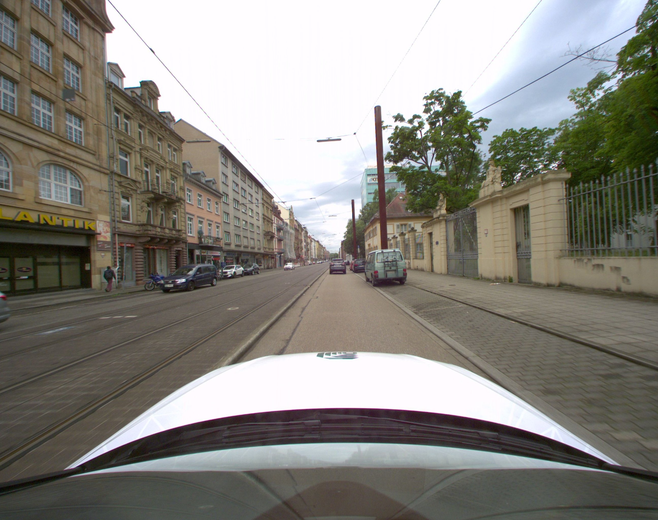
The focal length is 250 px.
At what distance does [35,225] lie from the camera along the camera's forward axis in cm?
1341

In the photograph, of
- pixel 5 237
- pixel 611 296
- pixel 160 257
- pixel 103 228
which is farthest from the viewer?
pixel 160 257

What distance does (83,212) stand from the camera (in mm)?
16033

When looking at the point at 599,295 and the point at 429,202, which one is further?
the point at 429,202

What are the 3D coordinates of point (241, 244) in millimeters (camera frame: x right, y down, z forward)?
(-15923, -2340, 42572)

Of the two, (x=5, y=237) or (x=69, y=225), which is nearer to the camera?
(x=5, y=237)

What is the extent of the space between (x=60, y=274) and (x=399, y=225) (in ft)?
121

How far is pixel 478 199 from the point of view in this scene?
40.2ft

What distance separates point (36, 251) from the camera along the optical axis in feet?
46.8

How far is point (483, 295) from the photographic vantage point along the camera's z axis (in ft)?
26.8

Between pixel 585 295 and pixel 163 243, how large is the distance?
2736cm

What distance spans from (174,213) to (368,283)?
22.5 m

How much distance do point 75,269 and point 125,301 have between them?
873 centimetres

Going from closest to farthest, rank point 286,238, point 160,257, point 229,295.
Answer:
1. point 229,295
2. point 160,257
3. point 286,238

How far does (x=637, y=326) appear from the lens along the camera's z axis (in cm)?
422

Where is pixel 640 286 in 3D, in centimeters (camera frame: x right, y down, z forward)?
(769, 69, 617)

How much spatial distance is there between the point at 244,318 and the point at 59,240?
17.0 m

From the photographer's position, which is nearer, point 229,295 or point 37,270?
point 229,295

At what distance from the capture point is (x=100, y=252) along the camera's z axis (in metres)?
17.1

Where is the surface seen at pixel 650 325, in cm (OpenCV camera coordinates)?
(546, 113, 424)

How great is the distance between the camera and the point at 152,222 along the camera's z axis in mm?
22139

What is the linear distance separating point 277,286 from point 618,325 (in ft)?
43.1

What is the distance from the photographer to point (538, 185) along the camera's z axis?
350 inches
